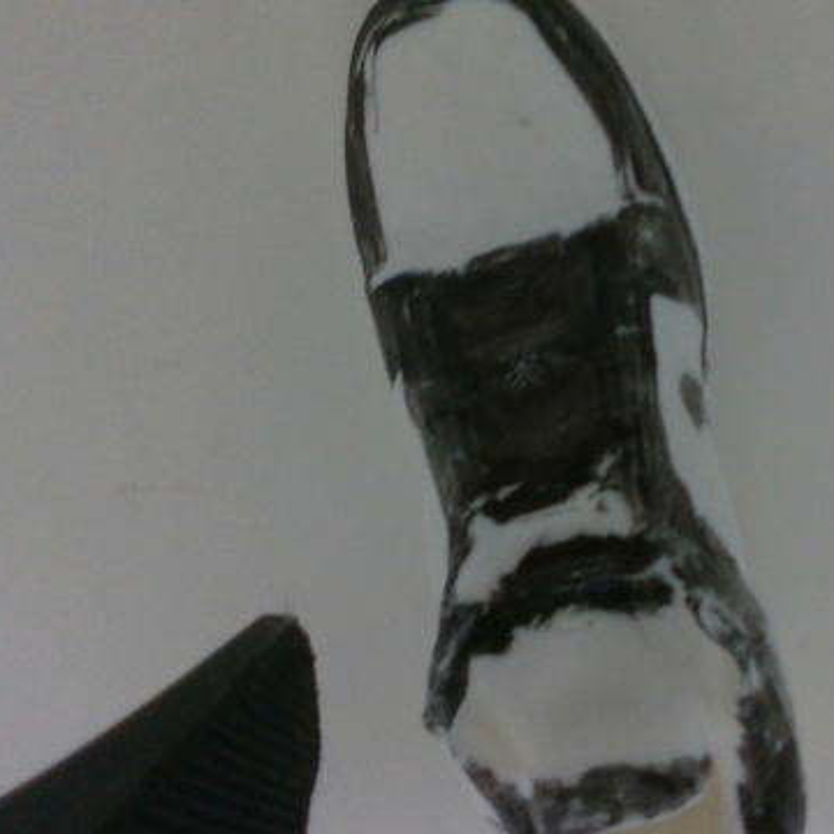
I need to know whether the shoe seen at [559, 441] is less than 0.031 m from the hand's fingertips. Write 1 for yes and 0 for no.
0

